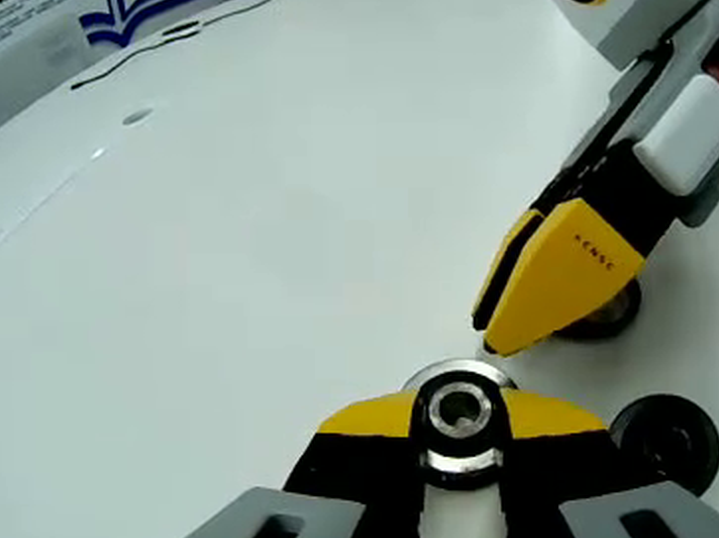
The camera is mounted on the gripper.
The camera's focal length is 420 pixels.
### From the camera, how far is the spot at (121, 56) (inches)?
The camera is 29.3 inches from the spot at (121, 56).

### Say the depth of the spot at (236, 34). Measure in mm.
639 millimetres.

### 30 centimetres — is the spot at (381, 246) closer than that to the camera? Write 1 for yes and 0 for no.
1

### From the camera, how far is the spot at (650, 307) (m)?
Its depth is about 0.153 metres.

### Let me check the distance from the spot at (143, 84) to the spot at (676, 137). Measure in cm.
Estimated: 64.2 centimetres.

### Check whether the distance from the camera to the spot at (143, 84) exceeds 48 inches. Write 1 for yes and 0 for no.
0

